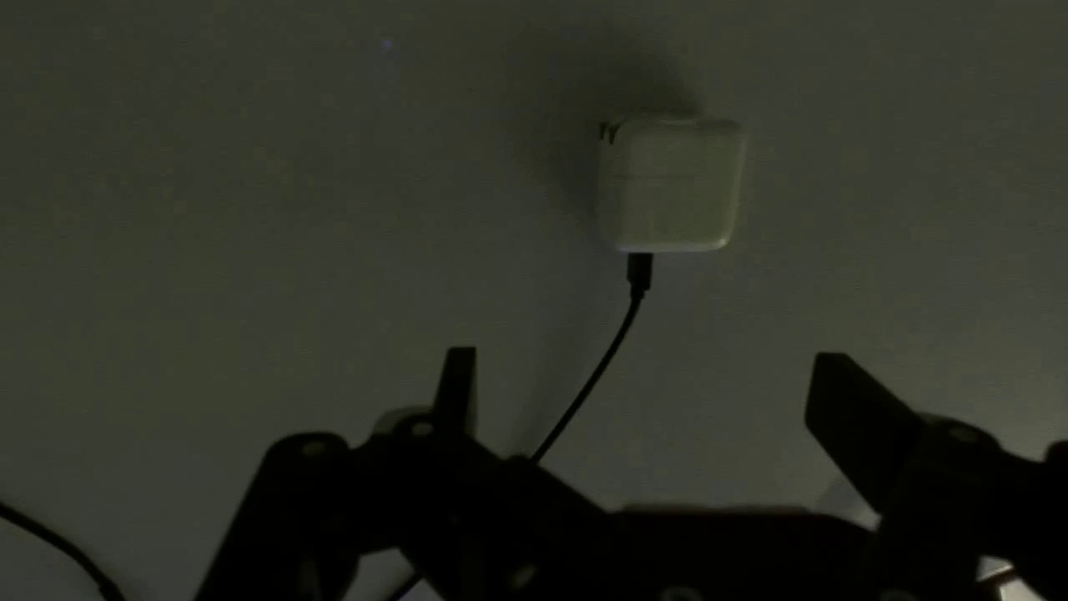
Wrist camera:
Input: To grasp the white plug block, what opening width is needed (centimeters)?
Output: About 4.7 centimeters.
